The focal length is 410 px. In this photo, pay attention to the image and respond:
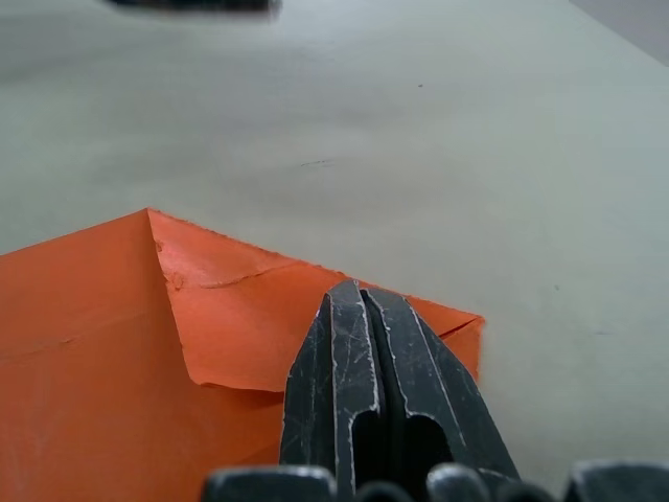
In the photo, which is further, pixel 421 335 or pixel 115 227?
pixel 115 227

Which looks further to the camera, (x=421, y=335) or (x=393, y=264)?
(x=393, y=264)

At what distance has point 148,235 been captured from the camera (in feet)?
0.421

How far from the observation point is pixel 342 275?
114 millimetres

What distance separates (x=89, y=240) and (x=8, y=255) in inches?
0.96

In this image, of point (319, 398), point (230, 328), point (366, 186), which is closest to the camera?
point (319, 398)

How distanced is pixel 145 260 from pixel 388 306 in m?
0.080

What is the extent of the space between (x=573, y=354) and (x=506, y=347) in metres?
0.019

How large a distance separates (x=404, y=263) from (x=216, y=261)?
0.057 meters

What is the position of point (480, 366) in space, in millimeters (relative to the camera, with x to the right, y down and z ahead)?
(38, 31, 105)

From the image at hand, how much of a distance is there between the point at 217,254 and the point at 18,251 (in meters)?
0.069

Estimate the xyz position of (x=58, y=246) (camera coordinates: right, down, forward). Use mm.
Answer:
(-91, -1, 132)

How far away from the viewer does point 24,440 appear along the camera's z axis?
95 mm

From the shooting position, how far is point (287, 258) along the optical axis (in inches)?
4.86

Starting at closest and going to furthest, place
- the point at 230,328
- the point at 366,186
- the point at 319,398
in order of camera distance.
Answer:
the point at 319,398
the point at 230,328
the point at 366,186

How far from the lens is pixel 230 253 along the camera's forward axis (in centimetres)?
12.5

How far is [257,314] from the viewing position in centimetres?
11.0

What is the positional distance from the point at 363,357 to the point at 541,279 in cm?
8.5

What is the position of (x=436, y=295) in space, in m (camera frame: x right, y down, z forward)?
(0.030, 0.014, 0.119)

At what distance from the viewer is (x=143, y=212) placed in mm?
143

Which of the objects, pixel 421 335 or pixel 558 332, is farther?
pixel 558 332

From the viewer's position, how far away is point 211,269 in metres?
0.119

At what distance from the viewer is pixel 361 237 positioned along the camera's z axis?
136 mm
